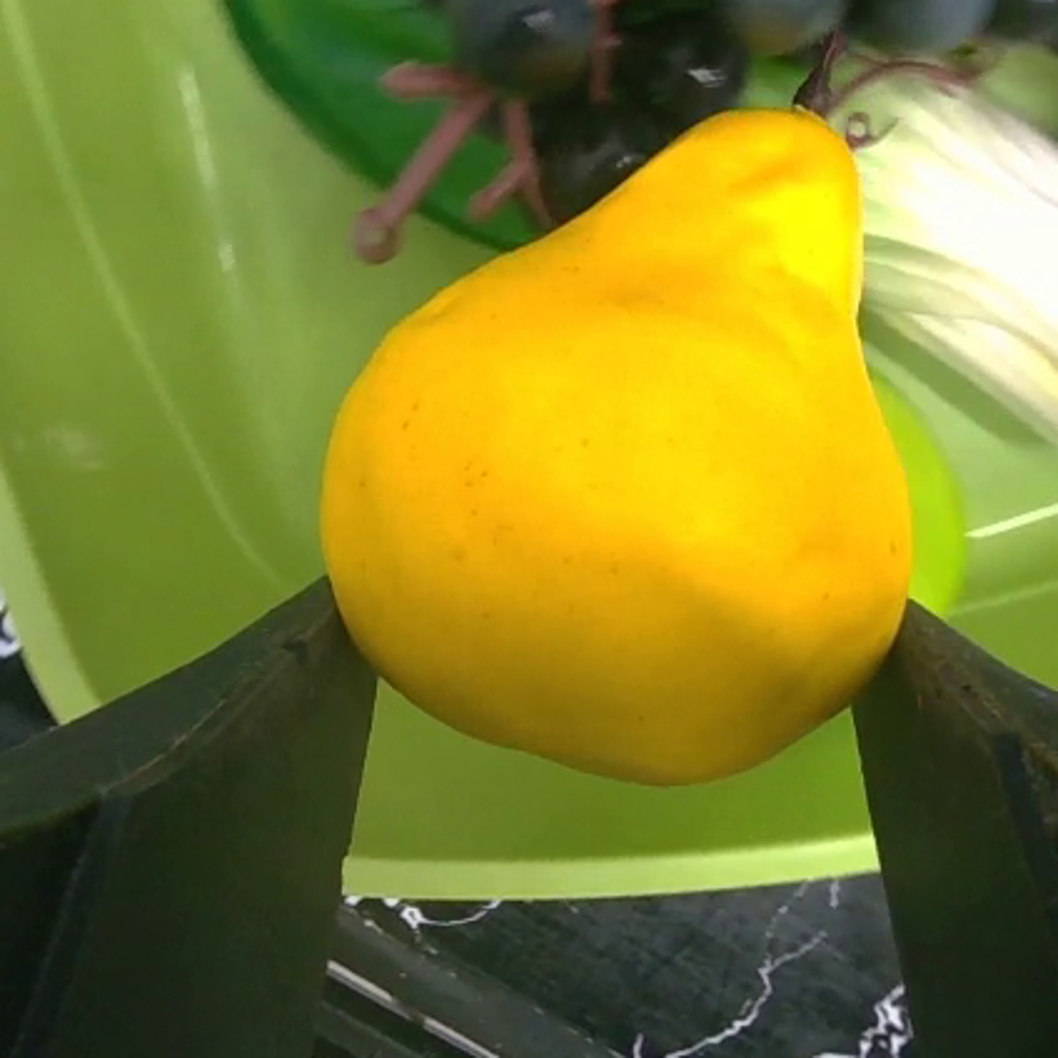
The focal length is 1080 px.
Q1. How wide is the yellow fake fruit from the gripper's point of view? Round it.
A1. Close to 6 centimeters.

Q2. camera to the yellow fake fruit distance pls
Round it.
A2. It's 11 centimeters away.

